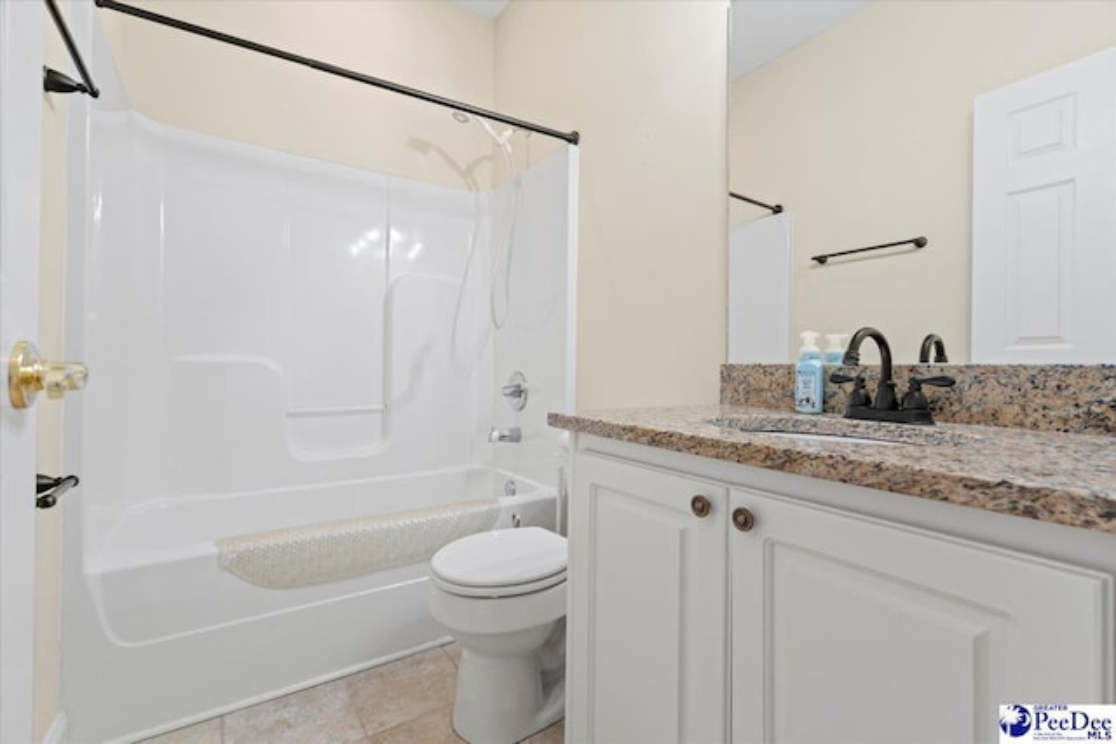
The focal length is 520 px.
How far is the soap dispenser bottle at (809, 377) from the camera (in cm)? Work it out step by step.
Edges: (809, 330), (809, 414)
Physical size ≈ 19.5 cm
Apparent size = 414 - 330 = 84 px
Depth = focal length * physical size / apparent size = 520 * 19.5 / 84 = 120.7 cm
